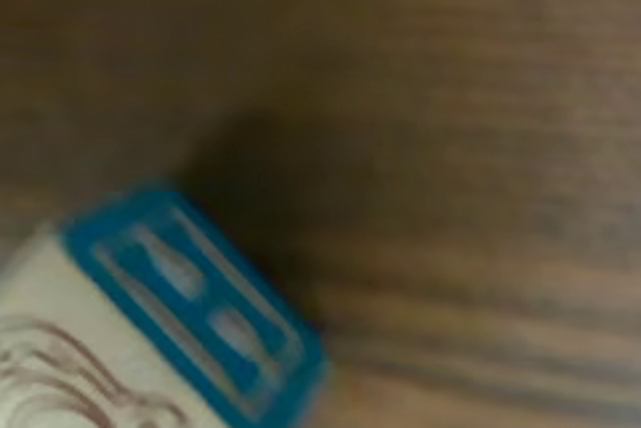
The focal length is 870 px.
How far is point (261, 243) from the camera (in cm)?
10.4
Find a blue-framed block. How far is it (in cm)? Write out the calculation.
Pixel: (144, 245)
Edge pixels: (108, 204), (302, 412)
Apparent size = sqrt((302 - 108)^2 + (412 - 204)^2) = 284 px
Real size: about 2.9 cm
Distance = focal length * real size / apparent size = 870 * 2.9 / 284 = 8.9 cm
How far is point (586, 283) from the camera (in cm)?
9.3
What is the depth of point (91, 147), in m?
0.11
